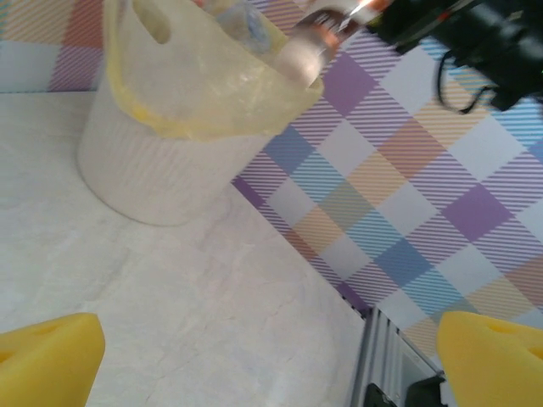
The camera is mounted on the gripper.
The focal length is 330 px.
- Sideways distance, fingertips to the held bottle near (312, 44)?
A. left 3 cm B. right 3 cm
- B.
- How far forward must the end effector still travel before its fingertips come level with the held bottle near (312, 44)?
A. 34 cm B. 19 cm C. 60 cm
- B.
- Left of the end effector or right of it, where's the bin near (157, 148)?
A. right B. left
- B.
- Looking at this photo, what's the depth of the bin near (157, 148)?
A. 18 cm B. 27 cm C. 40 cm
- C.
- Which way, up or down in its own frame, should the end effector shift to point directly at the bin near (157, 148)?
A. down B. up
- A.
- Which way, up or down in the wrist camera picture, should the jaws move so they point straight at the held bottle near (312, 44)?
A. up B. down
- A.
